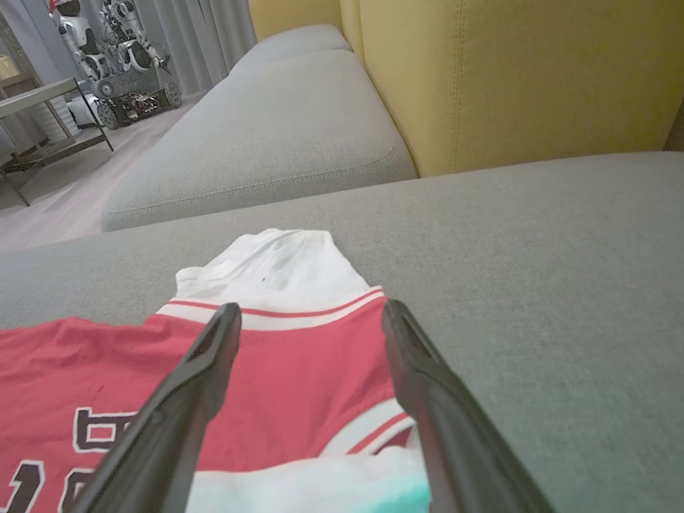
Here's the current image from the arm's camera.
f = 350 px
Distance of the spot at pixel (120,216) from the lens? I'd say 0.568m.
Of the two, the spot at pixel (474,465) and the spot at pixel (313,200), which one is farther back? I'd go with the spot at pixel (313,200).
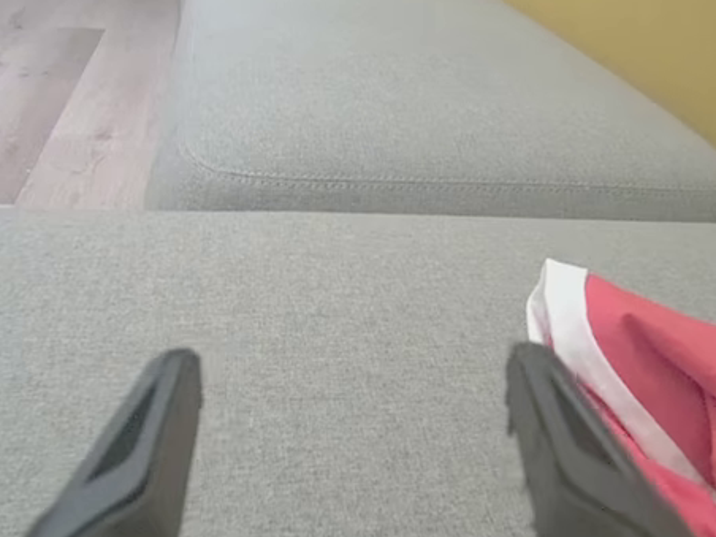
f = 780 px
Distance of the spot at pixel (480,276) from the lens? I'd say 0.418m.
Of the two, the spot at pixel (510,141) and the spot at pixel (583,68), which one is farther back? I'd go with the spot at pixel (583,68).
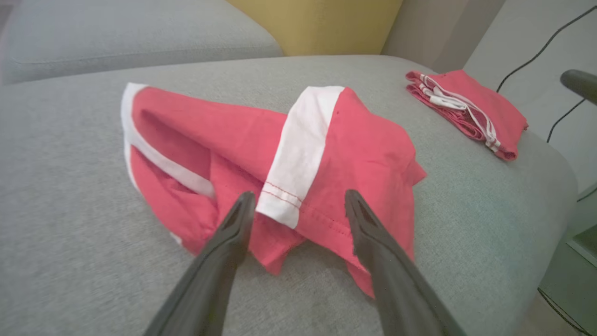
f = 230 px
Distance of the spot at pixel (117,123) from the lens? I'd say 0.205m.
Of the two, the spot at pixel (432,259) and the spot at pixel (198,165), which one is farther back? I'd go with the spot at pixel (432,259).
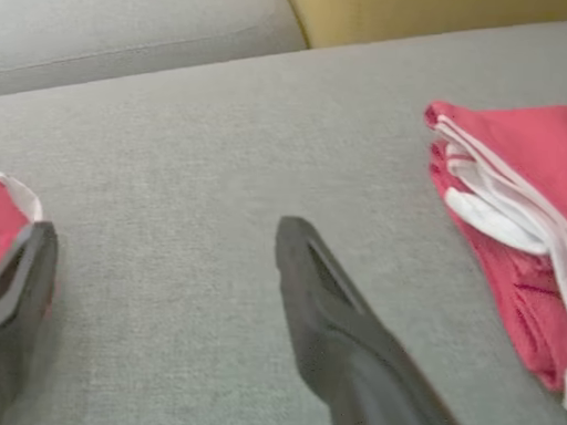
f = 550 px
Distance of the spot at pixel (133,49) from the lens? I'd say 0.586m.
Of the two, the spot at pixel (186,307) and the spot at pixel (142,414), which one is farther back? I'd go with the spot at pixel (186,307).
